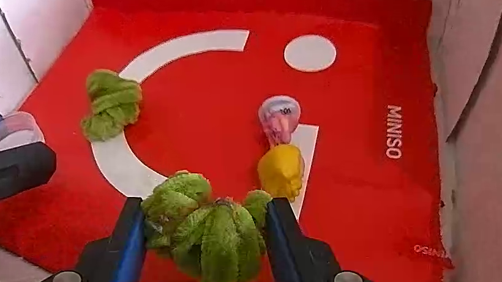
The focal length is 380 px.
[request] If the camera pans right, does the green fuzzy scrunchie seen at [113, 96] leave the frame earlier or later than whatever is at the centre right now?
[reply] earlier
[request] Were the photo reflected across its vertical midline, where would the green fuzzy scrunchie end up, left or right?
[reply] right
